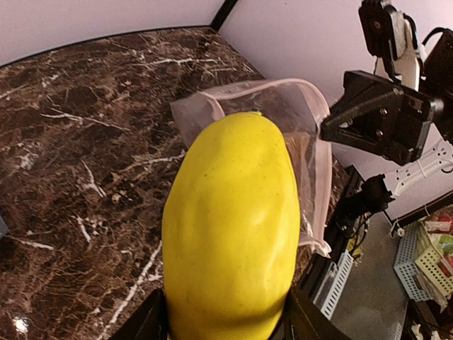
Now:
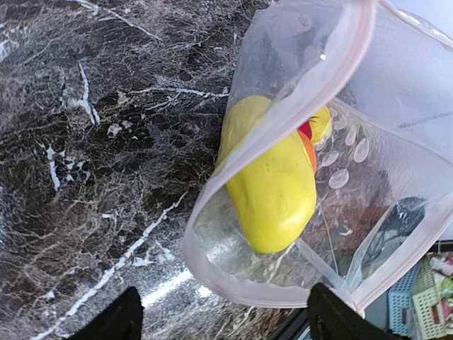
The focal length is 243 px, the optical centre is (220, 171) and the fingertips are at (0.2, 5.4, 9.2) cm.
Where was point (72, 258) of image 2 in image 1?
[107, 282]
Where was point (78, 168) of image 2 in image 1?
[100, 226]
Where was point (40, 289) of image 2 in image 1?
[89, 307]
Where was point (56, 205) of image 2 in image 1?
[91, 251]
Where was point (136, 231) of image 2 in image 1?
[146, 257]
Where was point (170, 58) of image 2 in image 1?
[139, 141]
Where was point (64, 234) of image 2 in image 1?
[99, 268]
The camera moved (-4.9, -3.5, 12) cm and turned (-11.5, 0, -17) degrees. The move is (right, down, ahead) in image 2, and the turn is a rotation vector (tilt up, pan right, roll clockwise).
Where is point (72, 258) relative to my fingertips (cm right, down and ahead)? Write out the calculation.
Match in image 1: (107, 282)
Lens distortion: significant, but it mostly cancels in the depth
With the camera's turn undone = (107, 282) rotated by (11.5, 0, 17) degrees = (94, 193)
Parallax in y = 193 - 258 = -65 px
Pixels from centre = 193 - 171 = 22 px
Depth = (focal length * move down - pixels from centre * move ahead) / parallax = (243 * (-3.5) - 22 * 12) / (-65) = (-850.5 - 264) / (-65) = -1114.5 / (-65) = 17.1 cm
Right of the camera ~ -12.6 cm
Down from the camera ~ 7.4 cm
Offset = (right, down, depth) - fingertips = (-12.6, 7.4, 17.1) - (0.2, 5.4, 9.2) = (-12.8, 2.0, 7.9) cm
Would the fingertips close on that exact spot? no
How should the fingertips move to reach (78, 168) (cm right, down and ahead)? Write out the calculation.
Match in image 1: (100, 226)
Lens distortion: too large to triangulate
Estimated depth ~ 19.5 cm
Right of the camera ~ -12.8 cm
Down from the camera ~ -0.2 cm
Offset = (right, down, depth) - fingertips = (-12.8, -0.2, 19.5) - (0.2, 5.4, 9.2) = (-13.0, -5.6, 10.3) cm
Would the fingertips close on that exact spot? no
